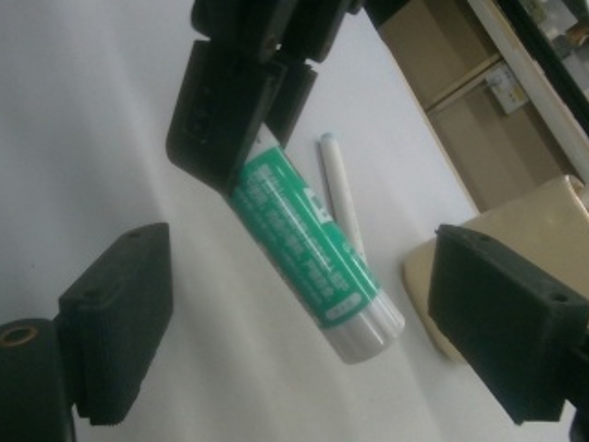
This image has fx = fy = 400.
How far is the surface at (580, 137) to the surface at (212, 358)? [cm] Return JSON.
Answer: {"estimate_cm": 154.1}
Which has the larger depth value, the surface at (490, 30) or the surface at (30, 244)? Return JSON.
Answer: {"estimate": "surface at (490, 30)"}
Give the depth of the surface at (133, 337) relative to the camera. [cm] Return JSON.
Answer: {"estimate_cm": 7.3}
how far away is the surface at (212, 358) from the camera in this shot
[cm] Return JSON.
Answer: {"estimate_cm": 15.3}
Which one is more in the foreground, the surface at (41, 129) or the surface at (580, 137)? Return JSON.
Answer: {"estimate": "surface at (41, 129)"}
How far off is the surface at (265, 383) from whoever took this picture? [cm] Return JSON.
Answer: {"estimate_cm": 16.5}
